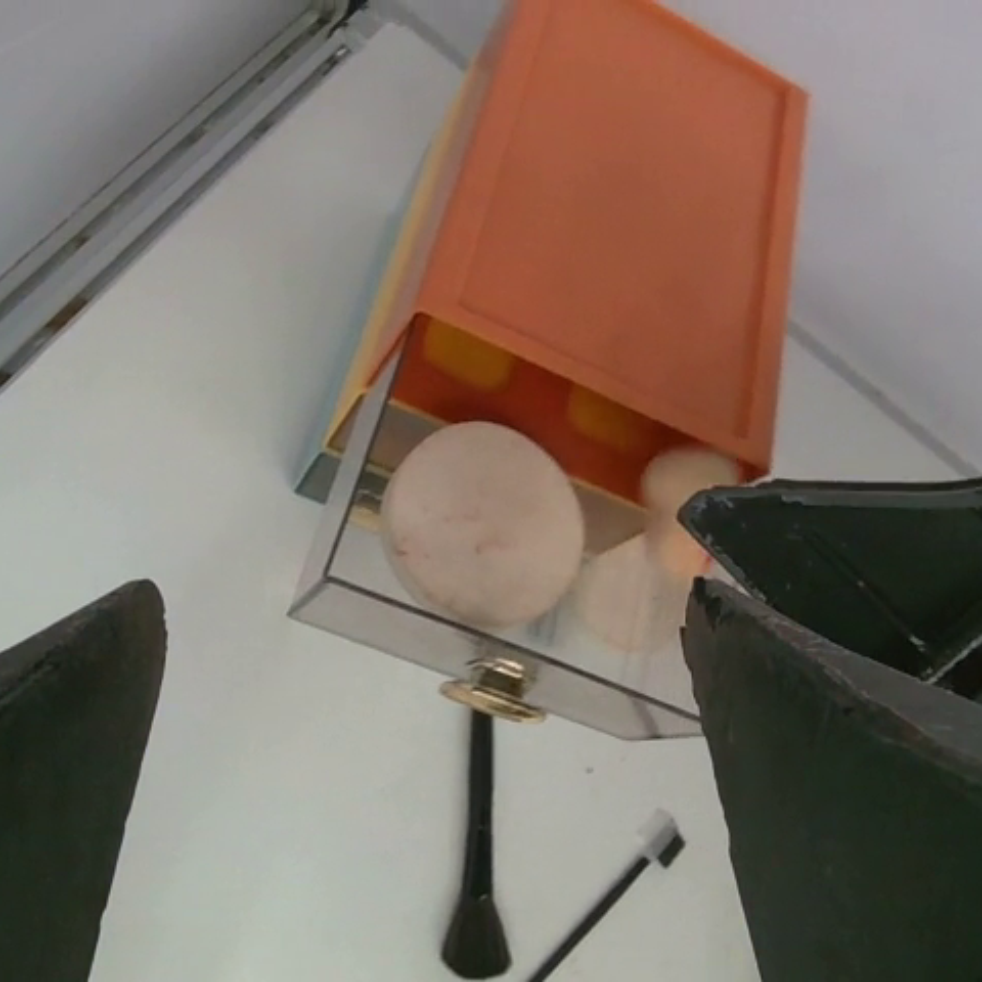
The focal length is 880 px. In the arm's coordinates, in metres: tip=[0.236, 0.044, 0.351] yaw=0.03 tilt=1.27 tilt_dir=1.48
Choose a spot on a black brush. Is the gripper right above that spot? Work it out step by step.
Black brush: at (467, 942)
Going straight down, the gripper lands at: (198, 755)
Error right in the picture ≈ 0.145 m
Error up in the picture ≈ -0.092 m
Picture right, in the arm's axes = (cos(yaw), sin(yaw)) = (cos(0.03), sin(0.03)) = (1.000, 0.030)
Picture up, in the arm's axes = (-sin(yaw), cos(yaw)) = (-0.030, 1.000)
Move = error right * picture right + error up * picture up = 0.145 * (1.000, 0.030) + (-0.092) * (-0.030, 1.000) = (0.148, -0.088) m
Goal = tip + move = (0.236, 0.044) + (0.148, -0.088) = (0.384, -0.044) m
Distance to move = sqrt(0.148^2 + (-0.088)^2) = 0.172 m
Lined up (within 0.02 m)? 0.172 >= 0.02, so no
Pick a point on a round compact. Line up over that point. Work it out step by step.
Round compact: at (479, 510)
Going straight down, the gripper lands at: (198, 755)
Error right in the picture ≈ 0.090 m
Error up in the picture ≈ 0.088 m
Picture right, in the arm's axes = (cos(yaw), sin(yaw)) = (cos(0.03), sin(0.03)) = (1.000, 0.030)
Picture up, in the arm's axes = (-sin(yaw), cos(yaw)) = (-0.030, 1.000)
Move = error right * picture right + error up * picture up = 0.090 * (1.000, 0.030) + 0.088 * (-0.030, 1.000) = (0.087, 0.091) m
Goal = tip + move = (0.236, 0.044) + (0.087, 0.091) = (0.323, 0.135) m
Distance to move = sqrt(0.087^2 + 0.091^2) = 0.126 m
Lined up before the move (within 0.02 m)? 0.126 >= 0.02, so no
